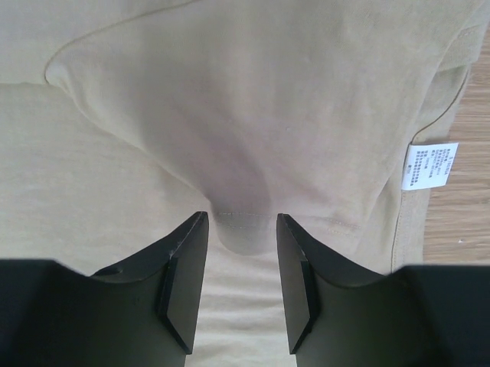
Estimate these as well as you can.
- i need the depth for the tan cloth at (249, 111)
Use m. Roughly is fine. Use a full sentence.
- Looking through the camera, the tan cloth at (249, 111) is about 0.16 m away.
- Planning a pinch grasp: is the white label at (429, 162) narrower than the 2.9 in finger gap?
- yes
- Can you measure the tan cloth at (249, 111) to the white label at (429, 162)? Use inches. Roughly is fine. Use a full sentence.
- As the crow flies, the tan cloth at (249, 111) to the white label at (429, 162) is 5 in.
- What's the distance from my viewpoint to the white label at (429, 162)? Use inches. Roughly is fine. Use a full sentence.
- Along the camera's viewing axis, the white label at (429, 162) is 7 in out.
